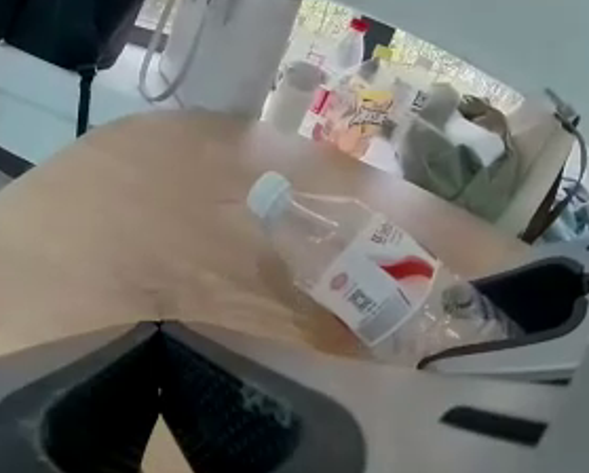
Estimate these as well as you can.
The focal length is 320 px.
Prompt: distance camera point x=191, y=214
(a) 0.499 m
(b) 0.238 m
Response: b

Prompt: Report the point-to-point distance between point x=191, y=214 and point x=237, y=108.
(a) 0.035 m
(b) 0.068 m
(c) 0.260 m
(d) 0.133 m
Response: c

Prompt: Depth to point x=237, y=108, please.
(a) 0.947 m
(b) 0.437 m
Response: b

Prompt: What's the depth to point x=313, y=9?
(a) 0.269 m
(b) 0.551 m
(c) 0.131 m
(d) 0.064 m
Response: b

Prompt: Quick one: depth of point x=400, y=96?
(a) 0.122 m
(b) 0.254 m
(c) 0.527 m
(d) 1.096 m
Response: c

